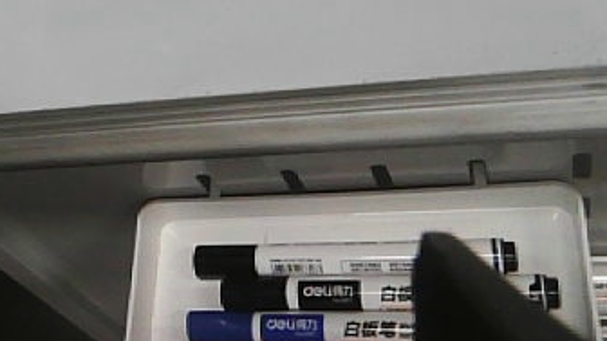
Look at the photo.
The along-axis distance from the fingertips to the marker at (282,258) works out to 246 millimetres.
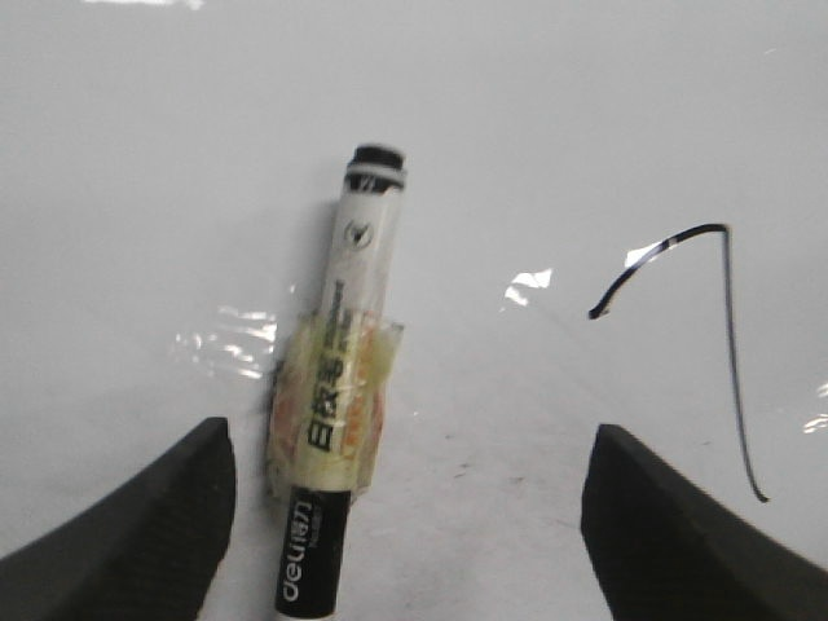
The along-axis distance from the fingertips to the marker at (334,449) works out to 34 millimetres.
